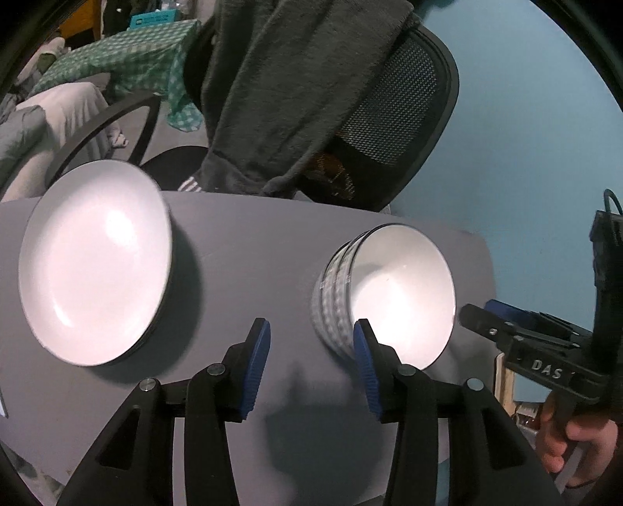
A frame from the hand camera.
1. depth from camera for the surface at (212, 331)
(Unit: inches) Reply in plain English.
Close to 7.4 in.
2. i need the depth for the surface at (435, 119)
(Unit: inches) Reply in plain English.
Roughly 8.6 in.
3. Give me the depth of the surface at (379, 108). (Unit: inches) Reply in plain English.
10.3 in.
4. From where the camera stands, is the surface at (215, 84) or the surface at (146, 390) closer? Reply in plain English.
That's the surface at (146, 390).
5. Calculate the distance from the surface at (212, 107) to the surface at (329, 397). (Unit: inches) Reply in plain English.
They're about 18.6 in apart.
